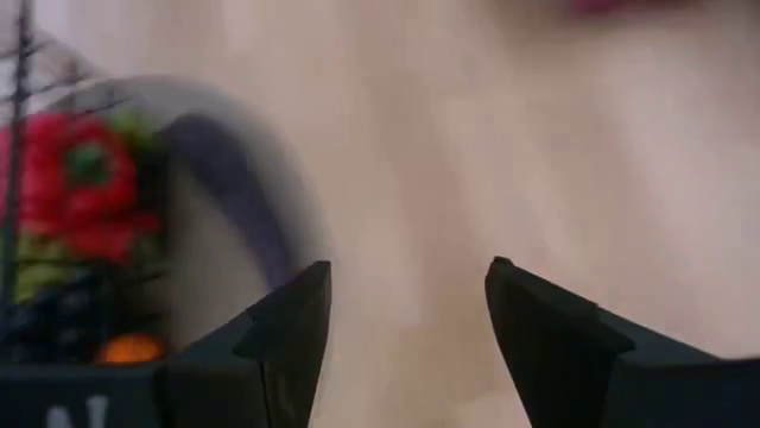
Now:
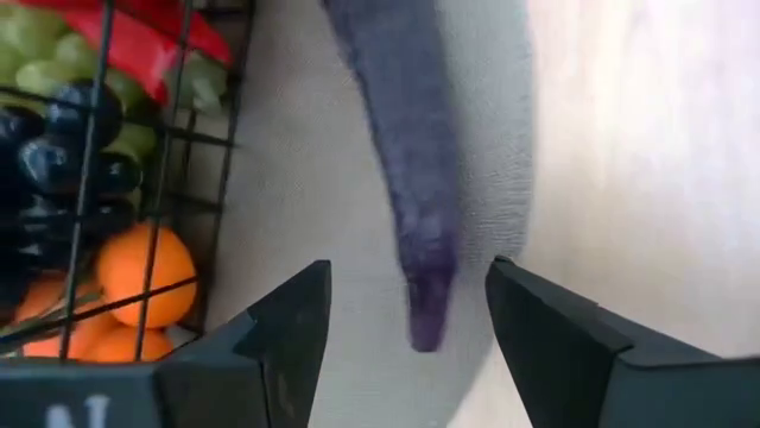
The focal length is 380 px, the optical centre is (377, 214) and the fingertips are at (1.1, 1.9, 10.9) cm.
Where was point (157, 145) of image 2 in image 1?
[117, 293]
